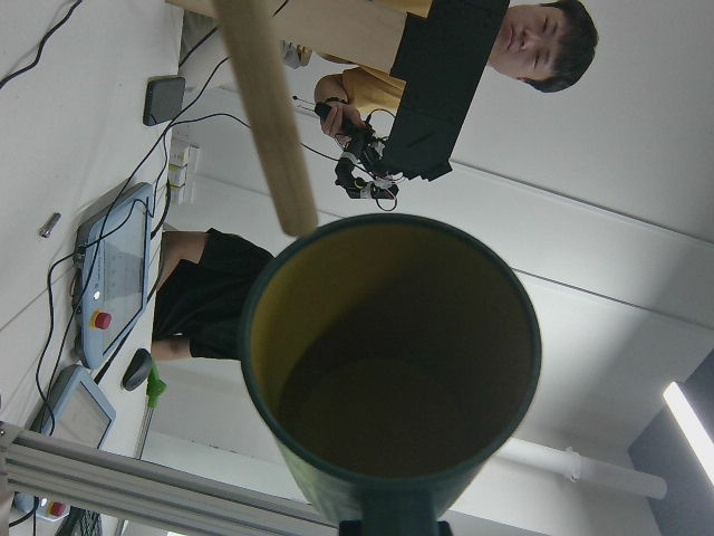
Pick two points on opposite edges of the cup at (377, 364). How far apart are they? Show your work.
Actual size ~ 7.6 cm
Edges: (258, 279), (497, 449)
Size in pixels = sqrt((497 - 258)**2 + (449 - 279)**2) = 293 px
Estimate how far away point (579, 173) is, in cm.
229.8
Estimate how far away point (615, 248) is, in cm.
243.3
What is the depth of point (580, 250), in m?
2.45
